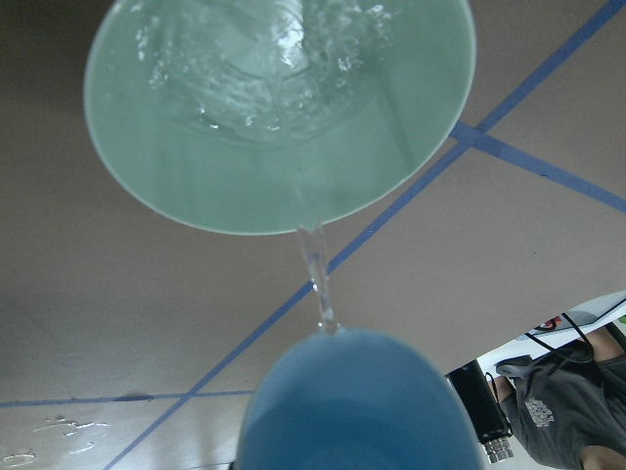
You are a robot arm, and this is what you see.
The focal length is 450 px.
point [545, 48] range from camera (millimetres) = 203
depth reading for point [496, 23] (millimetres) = 186
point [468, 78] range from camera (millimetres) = 145
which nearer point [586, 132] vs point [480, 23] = point [480, 23]
